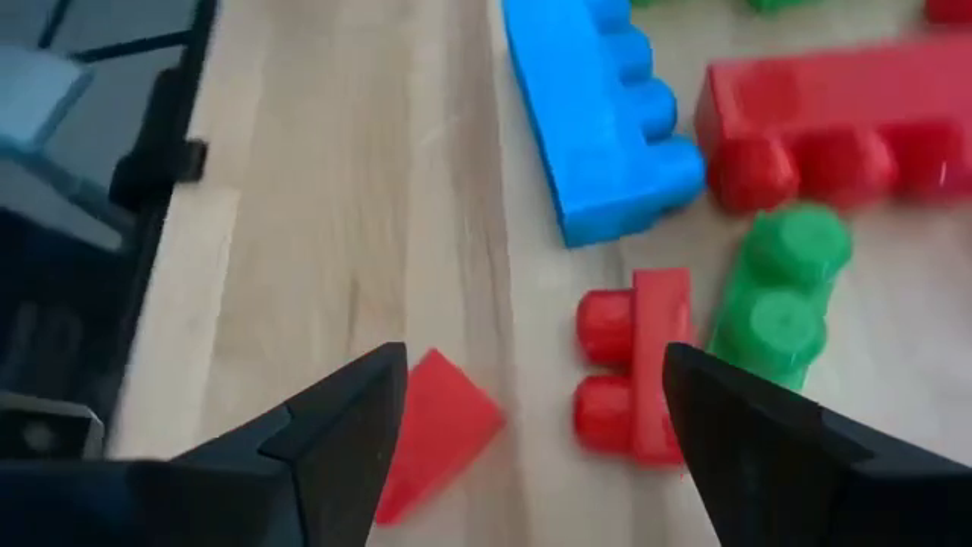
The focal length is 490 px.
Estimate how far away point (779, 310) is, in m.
0.146
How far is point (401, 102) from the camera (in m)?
0.262
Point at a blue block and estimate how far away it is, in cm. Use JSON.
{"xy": [626, 169], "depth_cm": 18.4}
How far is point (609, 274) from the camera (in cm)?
20.1
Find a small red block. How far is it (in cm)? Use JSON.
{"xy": [453, 420], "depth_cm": 16.0}
